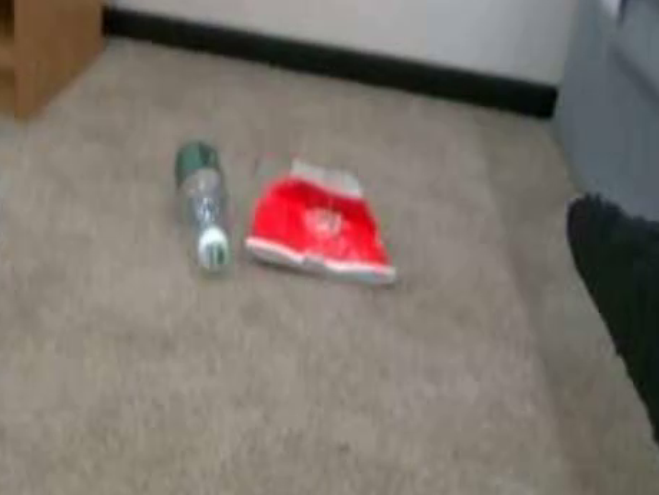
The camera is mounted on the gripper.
Q1. Find the depth of the spot at pixel (553, 165). Tell me briefly.
A1. Its depth is about 44.3 inches.

Q2. I need the actual distance from the spot at pixel (129, 19) to the spot at pixel (433, 99), not the on-screen one. Tell me briefly.
A2. Somewhere around 22.7 inches.

Q3. How much more remote from the camera is the spot at pixel (526, 75) than the spot at pixel (430, 432)? Tell me briefly.
A3. The spot at pixel (526, 75) is farther by 26.2 inches.

Q4. How far away from the viewer does the spot at pixel (433, 99) sit? Tell me briefly.
A4. That's 50.3 inches.

Q5. Need depth of the spot at pixel (244, 260) from the camera. Tell me briefly.
A5. I'd estimate 30.3 inches.

